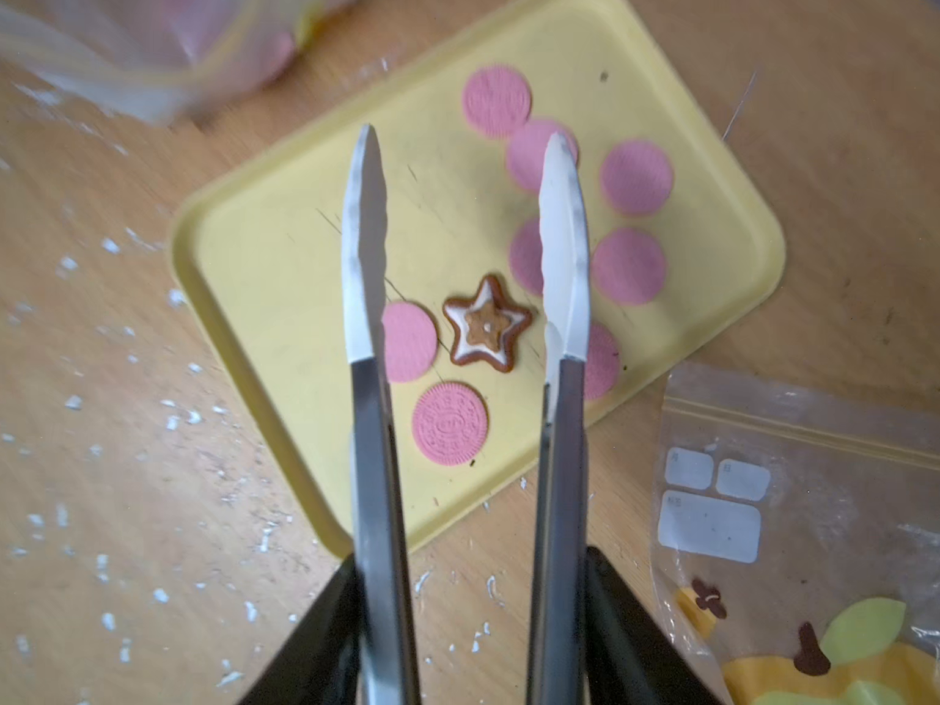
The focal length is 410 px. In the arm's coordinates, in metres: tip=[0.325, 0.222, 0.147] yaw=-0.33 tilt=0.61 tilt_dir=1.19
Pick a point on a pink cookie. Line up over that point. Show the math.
Pink cookie: pixel (450, 420)
Where the gripper would land: (456, 471)
Offset right in the picture: about -0.004 m
Offset up in the picture: about 0.026 m
Picture right, in the arm's axes = (cos(yaw), sin(yaw)) = (cos(-0.33), sin(-0.33)) = (0.946, -0.324)
Picture up, in the arm's axes = (-sin(yaw), cos(yaw)) = (0.324, 0.946)
Move = offset right * picture right + offset up * picture up = -0.004 * (0.946, -0.324) + 0.026 * (0.324, 0.946) = (0.005, 0.026) m
Goal = tip + move = (0.325, 0.222) + (0.005, 0.026) = (0.330, 0.248) m
Length of the move = sqrt(0.005^2 + 0.026^2) = 0.026 m
Lined up before the move (within 0.02 m)? 0.026 >= 0.02, so no
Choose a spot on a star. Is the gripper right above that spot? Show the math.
Star: pixel (486, 318)
Where the gripper would land: (456, 471)
Offset right in the picture: about 0.016 m
Offset up in the picture: about 0.077 m
Picture right, in the arm's axes = (cos(yaw), sin(yaw)) = (cos(-0.33), sin(-0.33)) = (0.946, -0.324)
Picture up, in the arm's axes = (-sin(yaw), cos(yaw)) = (0.324, 0.946)
Move = offset right * picture right + offset up * picture up = 0.016 * (0.946, -0.324) + 0.077 * (0.324, 0.946) = (0.040, 0.068) m
Goal = tip + move = (0.325, 0.222) + (0.040, 0.068) = (0.365, 0.290) m
Length of the move = sqrt(0.040^2 + 0.068^2) = 0.079 m
Lined up (within 0.02 m)? 0.079 >= 0.02, so no
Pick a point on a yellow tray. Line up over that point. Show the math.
Yellow tray: pixel (254, 252)
Where the gripper would land: (456, 471)
Offset right in the picture: about -0.119 m
Offset up in the picture: about 0.117 m
Picture right, in the arm's axes = (cos(yaw), sin(yaw)) = (cos(-0.33), sin(-0.33)) = (0.946, -0.324)
Picture up, in the arm's axes = (-sin(yaw), cos(yaw)) = (0.324, 0.946)
Move = offset right * picture right + offset up * picture up = -0.119 * (0.946, -0.324) + 0.117 * (0.324, 0.946) = (-0.075, 0.149) m
Goal = tip + move = (0.325, 0.222) + (-0.075, 0.149) = (0.250, 0.371) m
Length of the move = sqrt((-0.075)^2 + 0.149^2) = 0.167 m
Lined up before the move (within 0.02 m)? 0.167 >= 0.02, so no
